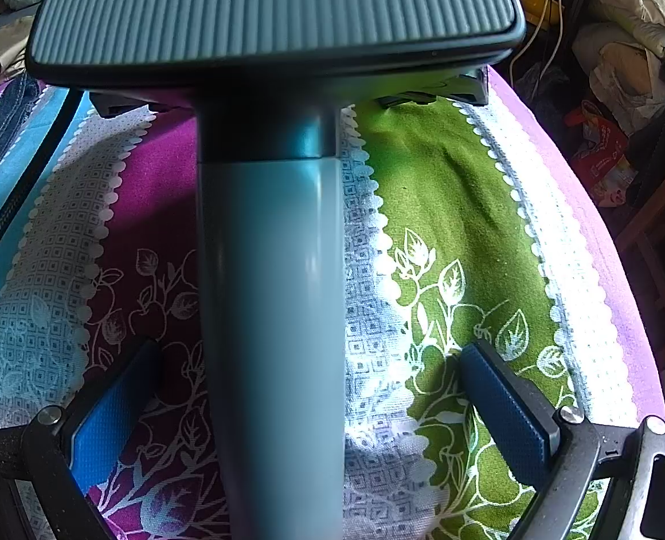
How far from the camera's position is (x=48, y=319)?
104 mm

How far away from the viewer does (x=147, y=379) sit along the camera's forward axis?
0.092 m

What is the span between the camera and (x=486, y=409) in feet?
0.291

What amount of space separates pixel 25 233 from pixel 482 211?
0.218 meters

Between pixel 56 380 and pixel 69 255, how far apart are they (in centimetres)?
5.5

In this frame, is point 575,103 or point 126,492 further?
point 575,103

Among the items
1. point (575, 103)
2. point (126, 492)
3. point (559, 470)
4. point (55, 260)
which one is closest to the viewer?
point (559, 470)

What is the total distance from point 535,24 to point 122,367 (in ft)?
3.893

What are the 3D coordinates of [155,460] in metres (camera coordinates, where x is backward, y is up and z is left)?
(-0.086, -0.060, 0.052)

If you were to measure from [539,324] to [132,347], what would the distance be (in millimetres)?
137

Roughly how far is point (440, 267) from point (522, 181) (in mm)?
74

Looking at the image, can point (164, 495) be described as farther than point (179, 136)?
No

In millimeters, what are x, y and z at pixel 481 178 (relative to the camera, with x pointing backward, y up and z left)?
(-145, 40, -68)

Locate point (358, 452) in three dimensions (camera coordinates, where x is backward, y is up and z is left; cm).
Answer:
(-9.1, -5.2, -0.8)

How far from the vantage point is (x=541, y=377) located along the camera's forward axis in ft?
0.340

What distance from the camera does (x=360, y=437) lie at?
0.093m

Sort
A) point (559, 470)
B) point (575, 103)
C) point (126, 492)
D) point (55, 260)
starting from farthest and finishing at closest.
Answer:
point (575, 103), point (55, 260), point (126, 492), point (559, 470)

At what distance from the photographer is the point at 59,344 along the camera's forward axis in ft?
0.329

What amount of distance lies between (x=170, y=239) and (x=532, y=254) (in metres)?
0.143

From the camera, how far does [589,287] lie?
0.410 ft

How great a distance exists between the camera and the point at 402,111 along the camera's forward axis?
16.9 cm

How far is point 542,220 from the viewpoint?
139 mm

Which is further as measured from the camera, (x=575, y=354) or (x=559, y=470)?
(x=575, y=354)
